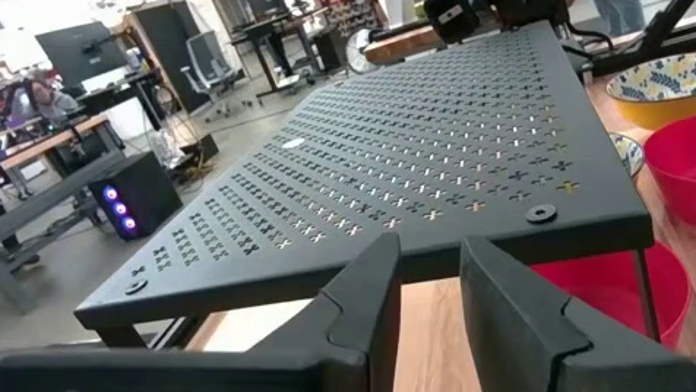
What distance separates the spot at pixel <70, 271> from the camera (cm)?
Looks like 301.3 centimeters.

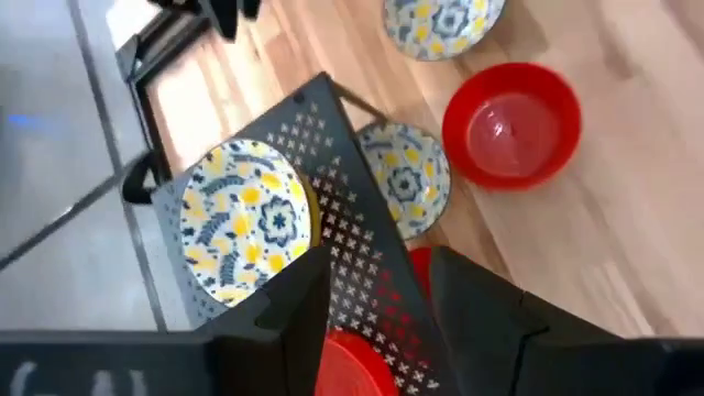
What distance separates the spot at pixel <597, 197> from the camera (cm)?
Looks like 33.5 centimeters.

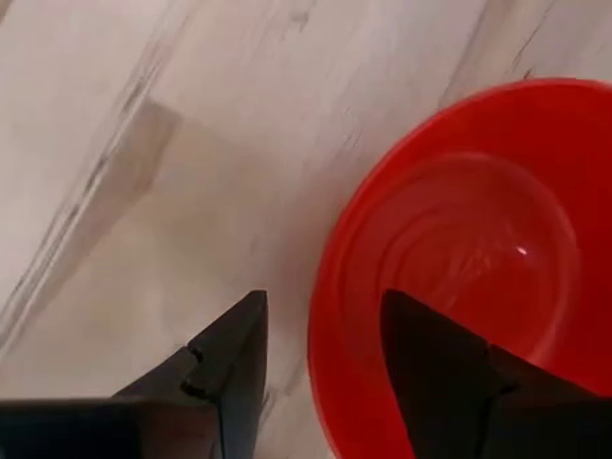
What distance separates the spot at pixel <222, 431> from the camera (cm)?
Looks like 6.2 centimeters.

